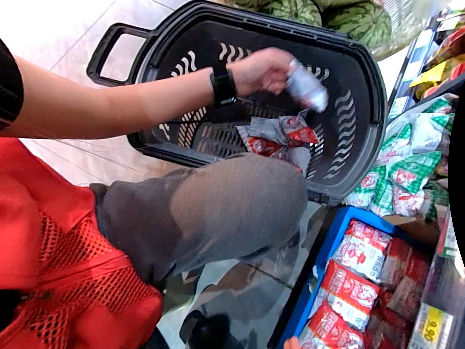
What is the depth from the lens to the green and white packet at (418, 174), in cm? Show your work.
Opposite edges: (433, 151), (410, 193)
Physical span across the line of sight ≈ 10.9 cm
Span in the image = sqrt((433 - 410)^2 + (193 - 151)^2) = 48 px
Focal length ≈ 210 px
Depth = focal length * physical span / span in the image = 210 * 10.9 / 48 = 47.7 cm
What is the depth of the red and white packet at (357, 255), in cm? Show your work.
Opposite edges: (331, 257), (379, 281)
Physical span across the line of sight ≈ 13.1 cm
Span in the image = sqrt((379 - 331)^2 + (281 - 257)^2) = 54 px
Depth = focal length * physical span / span in the image = 210 * 13.1 / 54 = 50.9 cm
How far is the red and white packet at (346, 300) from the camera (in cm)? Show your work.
Opposite edges: (322, 281), (371, 309)
Physical span across the line of sight ≈ 12.8 cm
Span in the image = sqrt((371 - 322)^2 + (309 - 281)^2) = 56 px
Depth = focal length * physical span / span in the image = 210 * 12.8 / 56 = 48.0 cm
